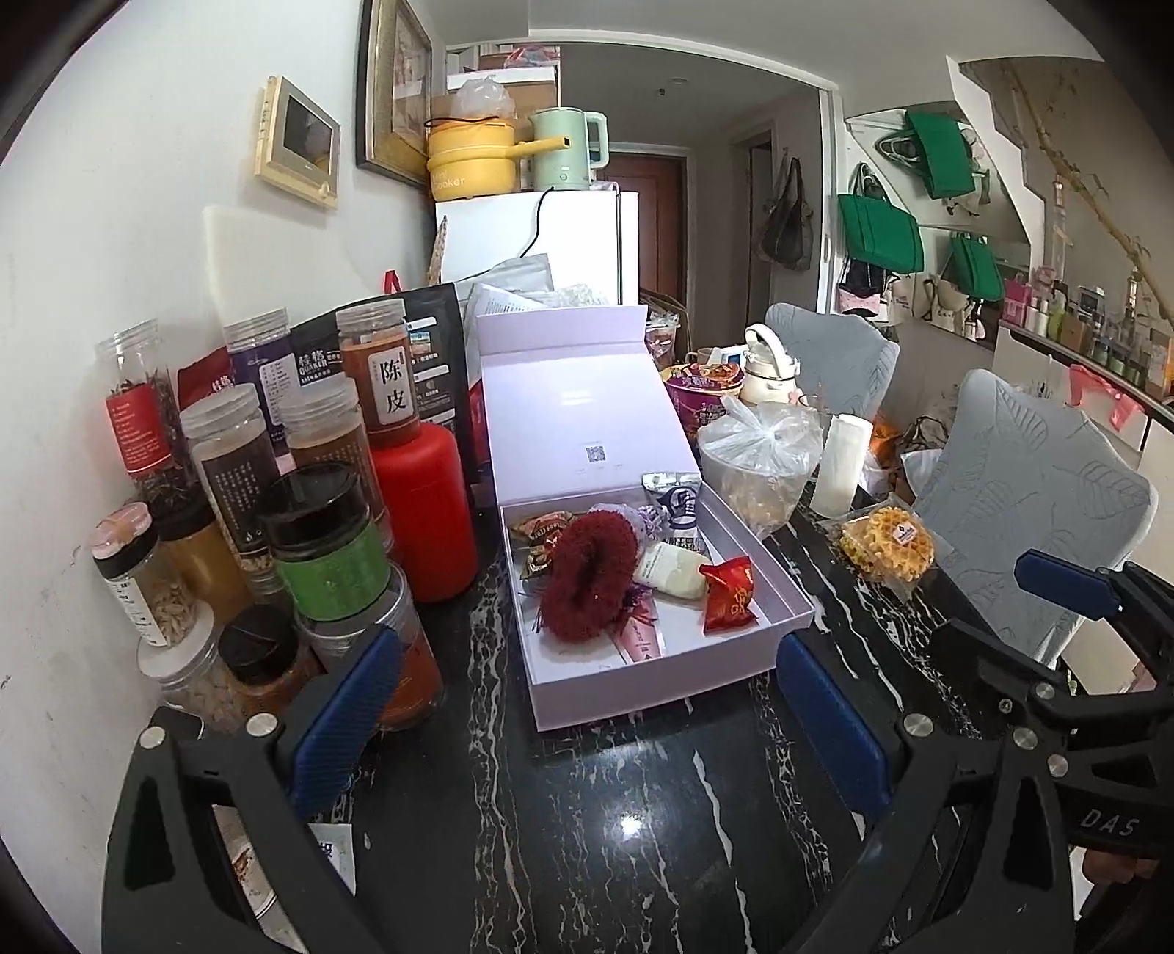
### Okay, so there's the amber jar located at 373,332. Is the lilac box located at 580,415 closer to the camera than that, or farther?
farther

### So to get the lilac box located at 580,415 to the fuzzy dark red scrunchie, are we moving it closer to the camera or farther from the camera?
closer

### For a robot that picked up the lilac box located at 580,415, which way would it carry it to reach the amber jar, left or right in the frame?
left

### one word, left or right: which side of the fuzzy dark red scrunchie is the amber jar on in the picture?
left

